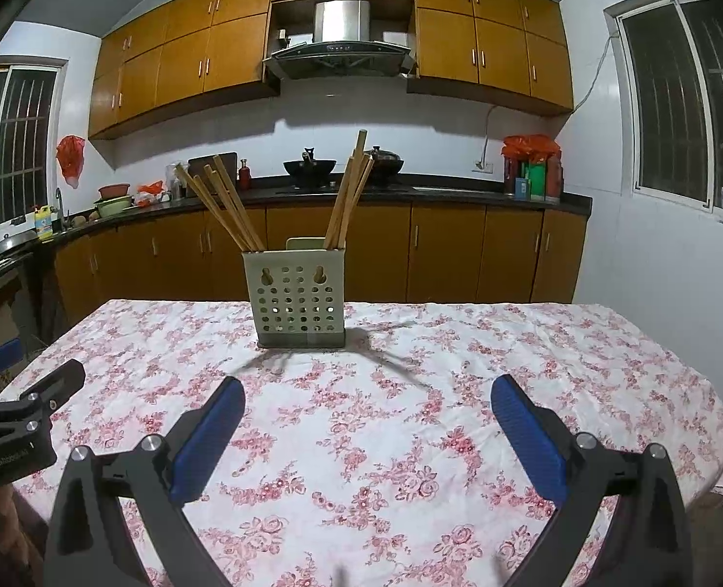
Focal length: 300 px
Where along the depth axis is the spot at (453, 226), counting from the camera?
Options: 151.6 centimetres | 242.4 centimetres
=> 151.6 centimetres
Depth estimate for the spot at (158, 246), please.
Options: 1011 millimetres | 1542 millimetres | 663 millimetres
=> 1542 millimetres
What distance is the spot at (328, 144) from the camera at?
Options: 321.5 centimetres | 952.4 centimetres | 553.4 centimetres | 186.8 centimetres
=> 186.8 centimetres
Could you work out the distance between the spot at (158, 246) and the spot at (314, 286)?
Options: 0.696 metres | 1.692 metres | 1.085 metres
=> 1.692 metres
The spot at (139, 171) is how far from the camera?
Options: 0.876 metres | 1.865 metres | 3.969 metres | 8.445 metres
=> 1.865 metres
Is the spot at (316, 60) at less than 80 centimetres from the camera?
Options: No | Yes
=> No
